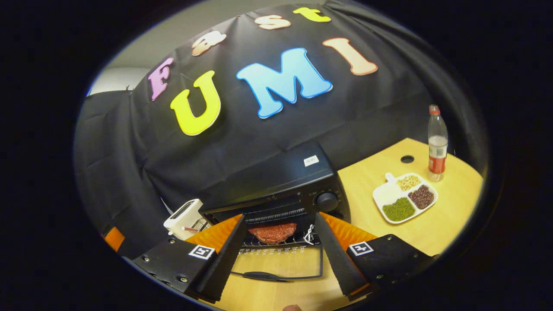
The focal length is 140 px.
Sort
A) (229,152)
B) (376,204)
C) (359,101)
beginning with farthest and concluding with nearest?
(229,152), (359,101), (376,204)

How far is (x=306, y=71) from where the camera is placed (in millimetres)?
463

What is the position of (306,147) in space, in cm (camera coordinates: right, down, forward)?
(8.6, -3.5, 40.3)

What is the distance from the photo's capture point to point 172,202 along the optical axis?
2.342ft

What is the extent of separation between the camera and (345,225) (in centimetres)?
10.4

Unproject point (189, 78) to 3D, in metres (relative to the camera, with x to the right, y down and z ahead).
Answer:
(-0.470, -0.484, 0.514)

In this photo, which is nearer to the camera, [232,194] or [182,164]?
[232,194]

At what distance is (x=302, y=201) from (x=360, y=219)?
0.589ft

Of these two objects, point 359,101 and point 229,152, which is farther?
point 229,152

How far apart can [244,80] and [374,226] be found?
72.2 cm

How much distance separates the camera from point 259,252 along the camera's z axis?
27.3 cm

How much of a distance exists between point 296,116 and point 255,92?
0.21 m

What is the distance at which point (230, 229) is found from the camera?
0.357 ft

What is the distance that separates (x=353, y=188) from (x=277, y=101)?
0.46 meters

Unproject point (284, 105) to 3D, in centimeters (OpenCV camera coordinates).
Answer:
(2.5, -23.8, 51.6)

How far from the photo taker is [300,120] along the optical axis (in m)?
0.52

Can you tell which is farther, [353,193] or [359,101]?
[359,101]

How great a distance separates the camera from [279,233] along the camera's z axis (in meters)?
0.27

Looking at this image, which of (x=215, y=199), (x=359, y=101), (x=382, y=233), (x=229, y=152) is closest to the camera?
(x=382, y=233)

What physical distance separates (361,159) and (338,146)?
0.13 meters

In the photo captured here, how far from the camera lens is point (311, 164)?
0.902 ft

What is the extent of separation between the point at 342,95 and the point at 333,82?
0.07 m

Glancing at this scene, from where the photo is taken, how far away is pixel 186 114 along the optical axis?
22.15 inches
